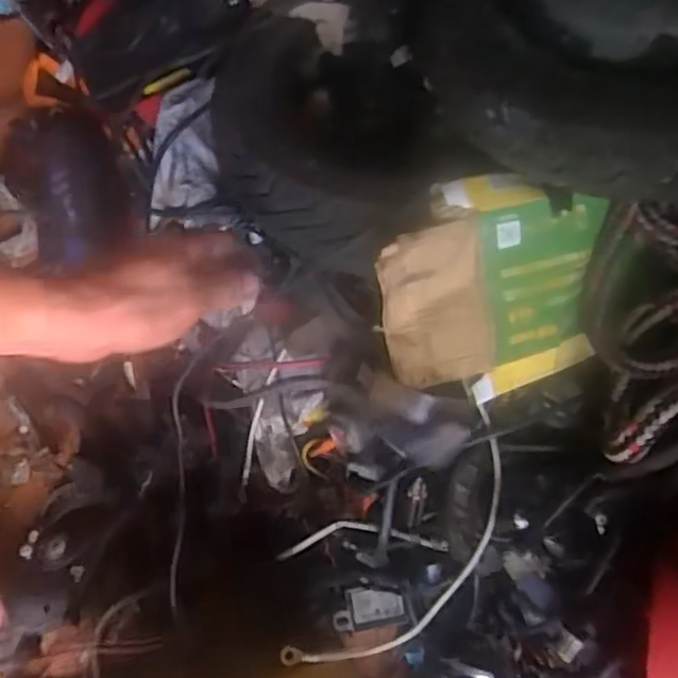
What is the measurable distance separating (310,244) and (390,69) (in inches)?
10.61

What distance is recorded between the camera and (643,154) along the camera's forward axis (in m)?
0.405

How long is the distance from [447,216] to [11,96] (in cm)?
79.9

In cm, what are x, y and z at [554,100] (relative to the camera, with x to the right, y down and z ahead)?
(13.1, -14.6, 43.9)

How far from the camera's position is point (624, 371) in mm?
494

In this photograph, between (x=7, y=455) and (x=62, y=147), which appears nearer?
(x=7, y=455)

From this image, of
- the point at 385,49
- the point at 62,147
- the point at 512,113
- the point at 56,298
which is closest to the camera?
the point at 56,298

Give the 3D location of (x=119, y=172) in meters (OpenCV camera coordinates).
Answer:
(-0.292, -0.221, 0.956)

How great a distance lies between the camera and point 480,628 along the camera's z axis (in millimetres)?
721

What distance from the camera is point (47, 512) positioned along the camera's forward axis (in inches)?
32.93

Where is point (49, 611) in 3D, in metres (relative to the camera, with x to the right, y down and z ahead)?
(-0.320, 0.301, 0.794)

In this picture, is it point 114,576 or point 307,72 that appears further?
point 114,576

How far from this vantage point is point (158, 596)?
0.793 m

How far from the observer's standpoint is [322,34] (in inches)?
26.24

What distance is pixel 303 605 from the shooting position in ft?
2.557

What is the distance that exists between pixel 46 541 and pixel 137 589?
0.404 feet

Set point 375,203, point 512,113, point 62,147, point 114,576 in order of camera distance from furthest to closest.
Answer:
point 62,147 > point 114,576 > point 375,203 > point 512,113

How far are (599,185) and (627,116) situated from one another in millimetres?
43

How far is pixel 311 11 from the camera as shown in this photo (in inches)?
25.67

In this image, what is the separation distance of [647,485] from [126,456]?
566mm

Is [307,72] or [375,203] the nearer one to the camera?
[375,203]

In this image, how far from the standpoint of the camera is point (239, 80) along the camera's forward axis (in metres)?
0.654

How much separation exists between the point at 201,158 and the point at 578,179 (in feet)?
1.324
